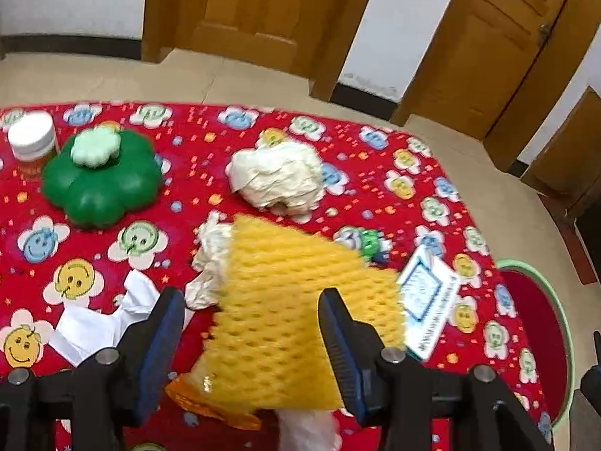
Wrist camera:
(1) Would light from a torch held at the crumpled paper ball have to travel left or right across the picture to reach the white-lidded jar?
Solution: Left.
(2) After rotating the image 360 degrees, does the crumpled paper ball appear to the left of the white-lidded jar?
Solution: No.
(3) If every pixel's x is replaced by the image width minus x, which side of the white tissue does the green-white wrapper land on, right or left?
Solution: Left.
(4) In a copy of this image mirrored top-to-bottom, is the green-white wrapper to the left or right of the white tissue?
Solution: Right.
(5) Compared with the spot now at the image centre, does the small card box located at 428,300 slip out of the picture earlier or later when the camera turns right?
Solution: Later.
